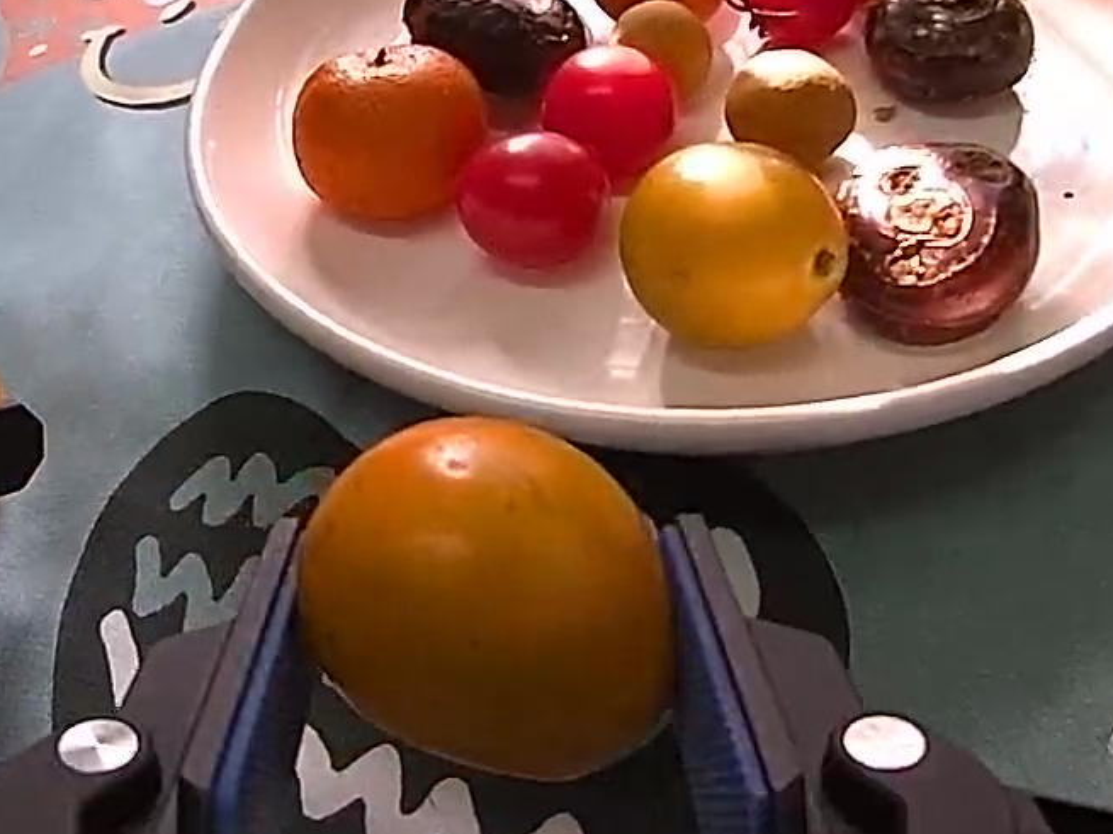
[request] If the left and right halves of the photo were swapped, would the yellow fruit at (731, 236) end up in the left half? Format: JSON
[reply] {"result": "yes"}
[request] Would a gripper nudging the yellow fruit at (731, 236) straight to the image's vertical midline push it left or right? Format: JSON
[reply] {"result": "left"}
